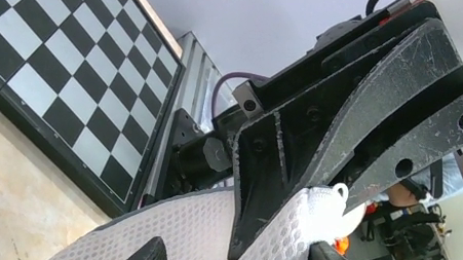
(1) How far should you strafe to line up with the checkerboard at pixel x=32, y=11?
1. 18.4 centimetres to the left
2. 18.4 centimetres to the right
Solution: 1
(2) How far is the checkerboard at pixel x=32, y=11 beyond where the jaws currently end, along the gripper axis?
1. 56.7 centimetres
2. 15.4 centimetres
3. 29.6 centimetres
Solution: 3
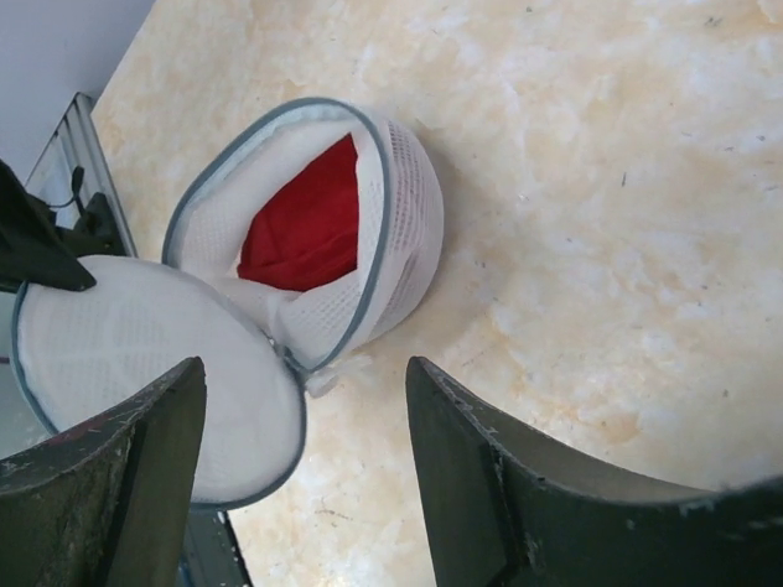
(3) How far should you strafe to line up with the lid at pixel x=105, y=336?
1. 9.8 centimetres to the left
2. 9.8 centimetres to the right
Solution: 1
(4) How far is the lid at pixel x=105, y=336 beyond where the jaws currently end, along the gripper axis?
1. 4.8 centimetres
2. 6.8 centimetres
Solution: 2
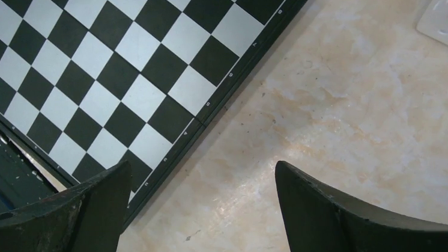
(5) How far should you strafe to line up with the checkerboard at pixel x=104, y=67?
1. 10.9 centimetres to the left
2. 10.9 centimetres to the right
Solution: 1
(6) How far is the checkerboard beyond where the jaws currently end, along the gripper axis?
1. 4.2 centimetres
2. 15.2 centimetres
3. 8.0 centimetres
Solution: 2
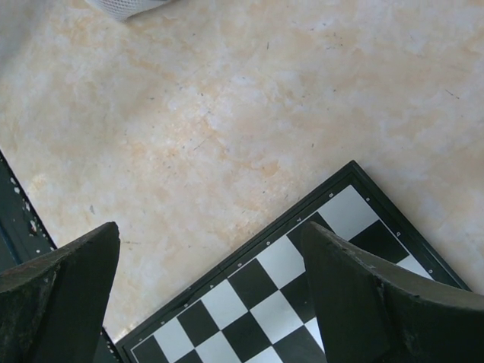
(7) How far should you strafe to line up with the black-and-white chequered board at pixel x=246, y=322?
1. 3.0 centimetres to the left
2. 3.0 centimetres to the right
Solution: 2
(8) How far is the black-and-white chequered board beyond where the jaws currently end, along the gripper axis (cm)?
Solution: 1.9 centimetres
